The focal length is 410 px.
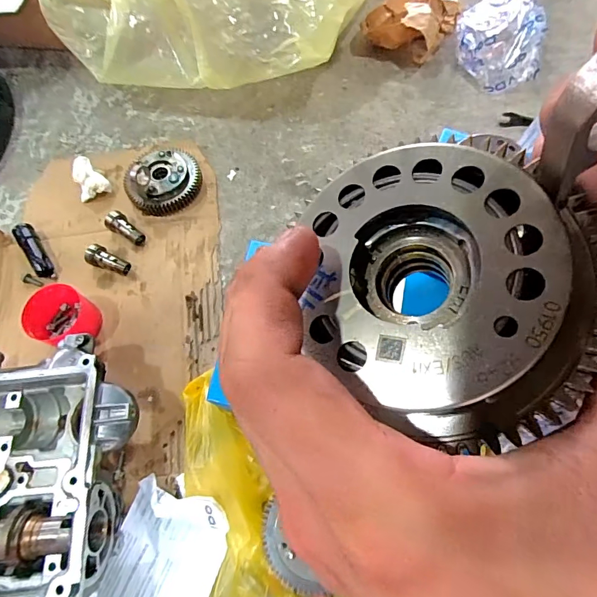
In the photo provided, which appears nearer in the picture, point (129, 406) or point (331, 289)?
point (331, 289)

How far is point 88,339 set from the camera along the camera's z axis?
40.6 centimetres

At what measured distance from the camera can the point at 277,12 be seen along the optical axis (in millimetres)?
458

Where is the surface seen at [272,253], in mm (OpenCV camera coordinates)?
(-6, -10, 94)

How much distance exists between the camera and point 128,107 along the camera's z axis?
63.3cm

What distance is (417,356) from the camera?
100mm

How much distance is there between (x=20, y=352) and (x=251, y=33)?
1.475 feet

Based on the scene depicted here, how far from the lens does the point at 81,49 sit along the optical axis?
0.59m

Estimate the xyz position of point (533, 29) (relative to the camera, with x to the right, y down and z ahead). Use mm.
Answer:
(328, -376, 573)

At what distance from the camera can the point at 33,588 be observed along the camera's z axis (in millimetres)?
323

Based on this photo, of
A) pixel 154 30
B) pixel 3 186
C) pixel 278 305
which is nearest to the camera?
pixel 278 305

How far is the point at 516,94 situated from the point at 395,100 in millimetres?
173

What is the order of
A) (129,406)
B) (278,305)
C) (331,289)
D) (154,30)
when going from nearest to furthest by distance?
(278,305) → (331,289) → (129,406) → (154,30)

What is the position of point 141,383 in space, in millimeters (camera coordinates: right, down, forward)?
(-172, 93, 449)

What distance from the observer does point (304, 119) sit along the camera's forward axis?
1.975 ft

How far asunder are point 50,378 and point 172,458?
14.0cm

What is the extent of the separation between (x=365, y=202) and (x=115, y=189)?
1.743ft

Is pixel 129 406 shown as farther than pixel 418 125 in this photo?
No

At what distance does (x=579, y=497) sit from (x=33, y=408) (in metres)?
0.46

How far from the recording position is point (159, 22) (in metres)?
0.53

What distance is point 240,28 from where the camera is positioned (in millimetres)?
466

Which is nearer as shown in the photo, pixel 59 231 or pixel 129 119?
pixel 59 231

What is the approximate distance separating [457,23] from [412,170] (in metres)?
0.68
